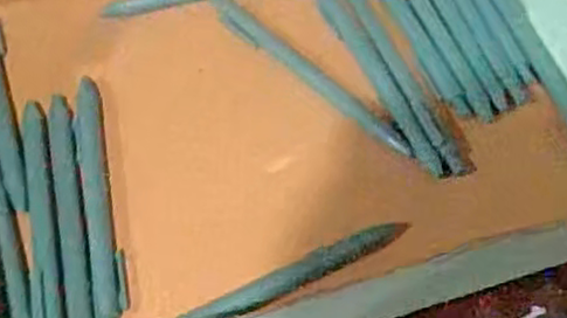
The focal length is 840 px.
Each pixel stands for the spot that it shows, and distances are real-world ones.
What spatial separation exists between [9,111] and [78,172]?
0.05m

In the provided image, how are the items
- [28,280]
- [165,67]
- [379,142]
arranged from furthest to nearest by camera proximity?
[165,67], [379,142], [28,280]

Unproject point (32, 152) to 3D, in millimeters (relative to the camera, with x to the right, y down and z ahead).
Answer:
(-119, -3, 399)

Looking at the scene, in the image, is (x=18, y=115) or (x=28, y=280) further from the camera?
(x=18, y=115)

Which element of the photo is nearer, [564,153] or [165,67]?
[564,153]

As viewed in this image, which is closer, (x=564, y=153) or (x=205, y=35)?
(x=564, y=153)

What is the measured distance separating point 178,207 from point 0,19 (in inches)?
6.20

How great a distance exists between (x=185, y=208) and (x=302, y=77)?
3.68 inches

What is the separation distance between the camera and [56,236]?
372 millimetres

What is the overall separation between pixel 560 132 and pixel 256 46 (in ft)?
0.52

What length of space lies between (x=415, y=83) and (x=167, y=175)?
0.424 ft

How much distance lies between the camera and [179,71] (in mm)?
433

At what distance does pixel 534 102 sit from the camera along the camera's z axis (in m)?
0.41

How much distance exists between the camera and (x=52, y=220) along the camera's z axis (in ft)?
1.24

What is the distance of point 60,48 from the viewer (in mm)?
445

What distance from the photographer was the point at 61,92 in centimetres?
42.5

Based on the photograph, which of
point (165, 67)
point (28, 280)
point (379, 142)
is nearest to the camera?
point (28, 280)

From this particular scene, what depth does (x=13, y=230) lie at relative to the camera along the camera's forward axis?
373 millimetres

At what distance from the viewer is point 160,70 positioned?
434 mm

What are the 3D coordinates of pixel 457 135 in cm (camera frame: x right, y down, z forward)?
(8.2, -1.1, 39.4)

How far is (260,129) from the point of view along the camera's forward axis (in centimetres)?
41.0

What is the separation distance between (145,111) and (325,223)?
110 millimetres

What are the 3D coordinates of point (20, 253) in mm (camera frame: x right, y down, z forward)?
(-114, 41, 366)
